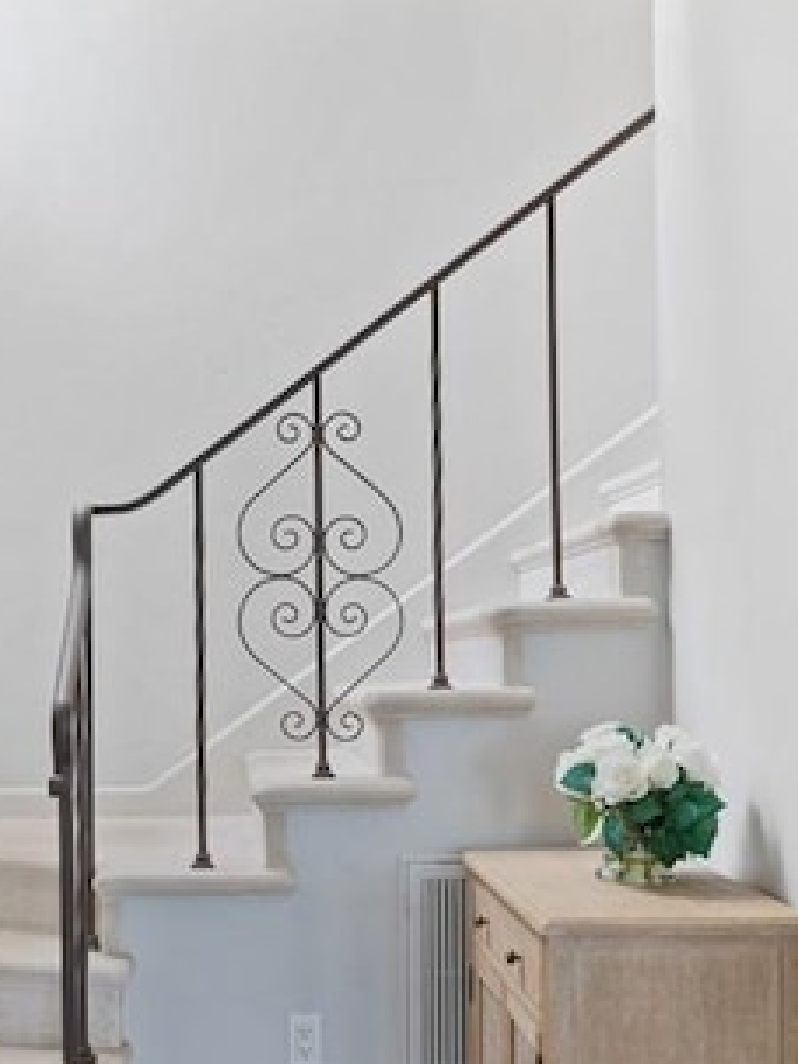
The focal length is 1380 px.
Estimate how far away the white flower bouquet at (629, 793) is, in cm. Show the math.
Edge pixels: (557, 790), (720, 790)
Actual span ~ 27.3 cm
Span in pixels = 720 - 557 = 163 px
Distance = focal length * actual span / span in pixels = 1380 * 27.3 / 163 = 231.1 cm
